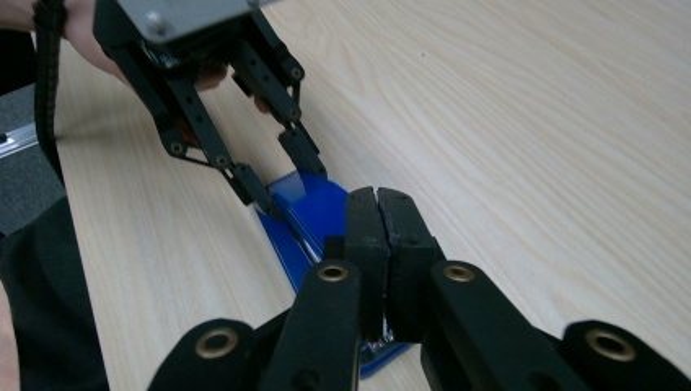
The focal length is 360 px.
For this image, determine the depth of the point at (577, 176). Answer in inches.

Roughly 9.7 in from the viewpoint.

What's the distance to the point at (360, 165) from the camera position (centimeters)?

The depth is 26.2 cm.

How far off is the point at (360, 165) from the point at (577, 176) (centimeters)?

It's about 15.2 cm.

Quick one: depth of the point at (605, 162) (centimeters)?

The depth is 25.2 cm.

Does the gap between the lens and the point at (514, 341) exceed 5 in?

no

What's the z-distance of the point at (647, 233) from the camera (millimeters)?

223 mm, roughly.

